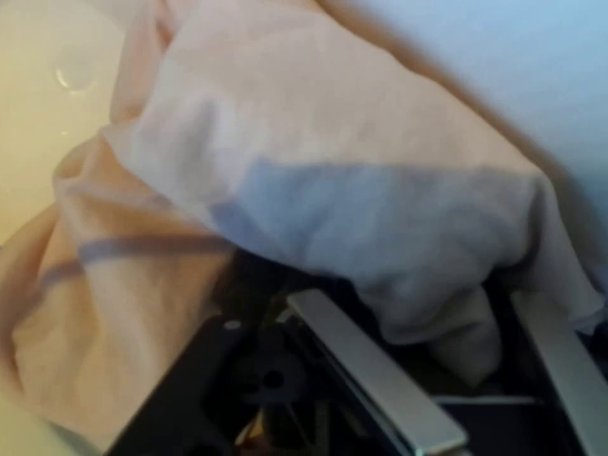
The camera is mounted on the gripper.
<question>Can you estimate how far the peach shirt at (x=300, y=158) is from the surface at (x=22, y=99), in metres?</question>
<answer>0.125 m</answer>
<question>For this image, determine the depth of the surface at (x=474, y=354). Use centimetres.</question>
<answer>11.7 cm</answer>
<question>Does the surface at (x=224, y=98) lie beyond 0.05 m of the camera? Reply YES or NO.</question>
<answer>YES</answer>
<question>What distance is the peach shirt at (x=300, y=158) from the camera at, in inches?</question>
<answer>4.5 in</answer>
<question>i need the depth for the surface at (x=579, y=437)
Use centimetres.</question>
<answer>7.6 cm</answer>
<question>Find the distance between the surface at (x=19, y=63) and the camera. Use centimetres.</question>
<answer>17.6 cm</answer>
